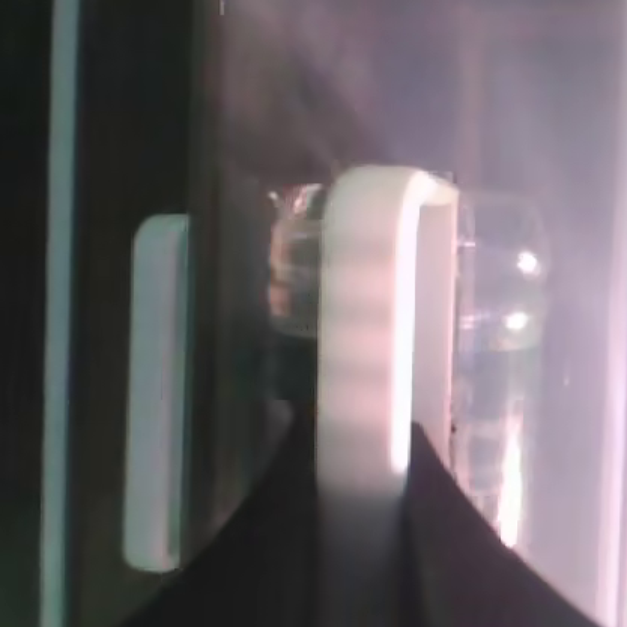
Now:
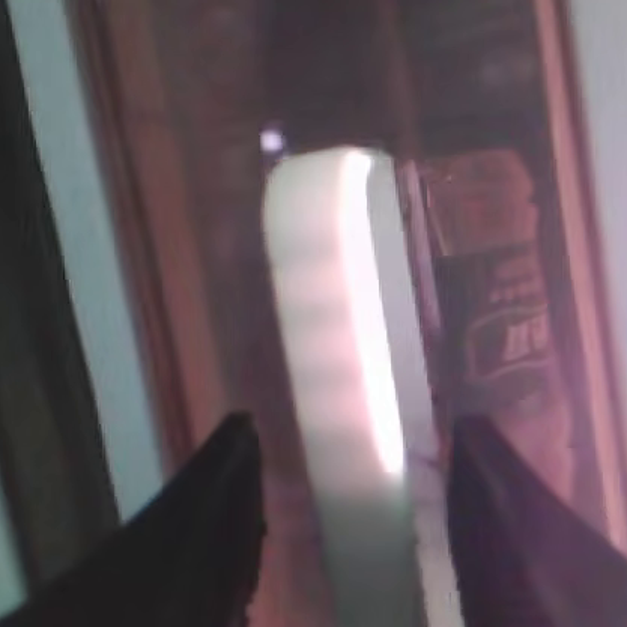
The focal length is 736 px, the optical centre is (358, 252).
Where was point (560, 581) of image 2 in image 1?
on the gripper
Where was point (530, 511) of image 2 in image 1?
on the gripper
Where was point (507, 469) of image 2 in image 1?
on the gripper
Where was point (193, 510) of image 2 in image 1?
on the gripper
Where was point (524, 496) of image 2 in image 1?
on the gripper
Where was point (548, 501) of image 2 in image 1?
on the gripper
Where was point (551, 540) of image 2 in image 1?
on the gripper
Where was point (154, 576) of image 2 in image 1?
on the gripper
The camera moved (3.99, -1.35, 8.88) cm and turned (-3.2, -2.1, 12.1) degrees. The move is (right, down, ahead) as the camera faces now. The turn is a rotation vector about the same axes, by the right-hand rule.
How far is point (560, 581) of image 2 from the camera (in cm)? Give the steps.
Match in image 1: it moves with the camera, so can't triangulate
Depth ≈ 7.3 cm
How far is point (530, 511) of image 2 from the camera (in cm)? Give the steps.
Match in image 1: it moves with the camera, so can't triangulate
Depth ≈ 8.7 cm
